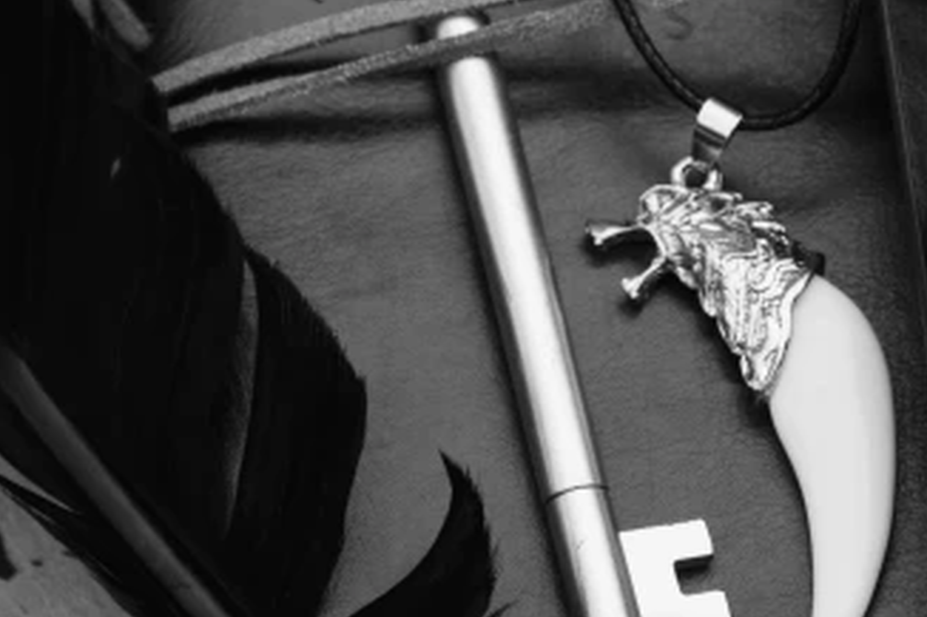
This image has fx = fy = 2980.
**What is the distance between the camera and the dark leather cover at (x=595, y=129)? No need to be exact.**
Maybe 0.36 m.

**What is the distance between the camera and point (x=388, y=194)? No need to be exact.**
Maybe 0.35 m.

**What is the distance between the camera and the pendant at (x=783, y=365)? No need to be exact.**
Maybe 0.34 m.

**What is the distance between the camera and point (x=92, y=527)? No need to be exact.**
Maybe 0.32 m.

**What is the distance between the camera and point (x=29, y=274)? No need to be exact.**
Maybe 0.33 m.

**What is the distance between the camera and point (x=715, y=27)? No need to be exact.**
Maybe 0.36 m.

